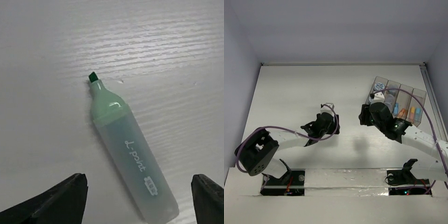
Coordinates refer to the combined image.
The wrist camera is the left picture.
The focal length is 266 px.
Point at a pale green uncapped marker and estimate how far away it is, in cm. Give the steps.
Position in the image: (133, 165)
Opposite edges: (89, 75), (166, 222)
Apparent size = √((166 − 89)² + (222 − 75)²) = 166 px
True size ≈ 10.8 cm
Depth = focal length × true size / apparent size = 266 × 10.8 / 166 = 17.3 cm
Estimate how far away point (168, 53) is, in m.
0.18
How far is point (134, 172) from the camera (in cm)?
16.8
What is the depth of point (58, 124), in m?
0.16
